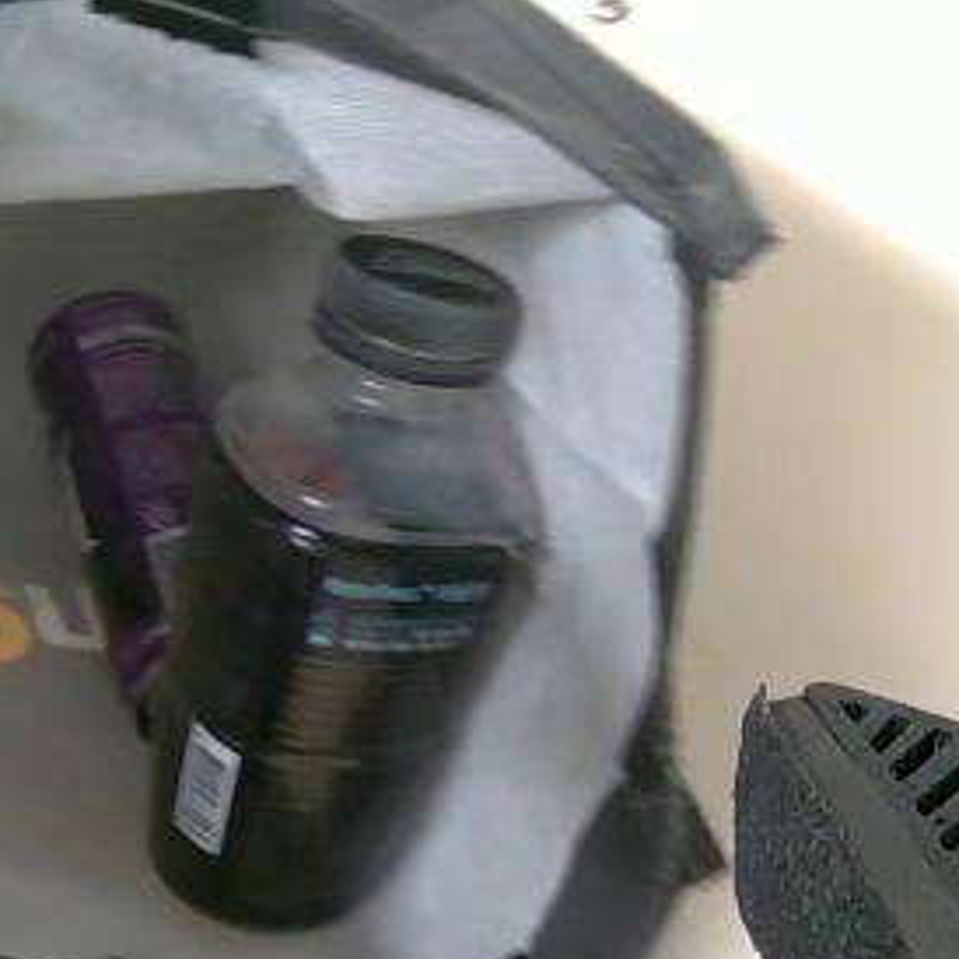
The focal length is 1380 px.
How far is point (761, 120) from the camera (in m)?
0.49
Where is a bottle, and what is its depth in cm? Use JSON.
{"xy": [365, 505], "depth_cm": 28.7}
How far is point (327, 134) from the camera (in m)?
0.22
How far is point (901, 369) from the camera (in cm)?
42.1
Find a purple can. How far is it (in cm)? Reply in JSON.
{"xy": [117, 365], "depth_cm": 43.5}
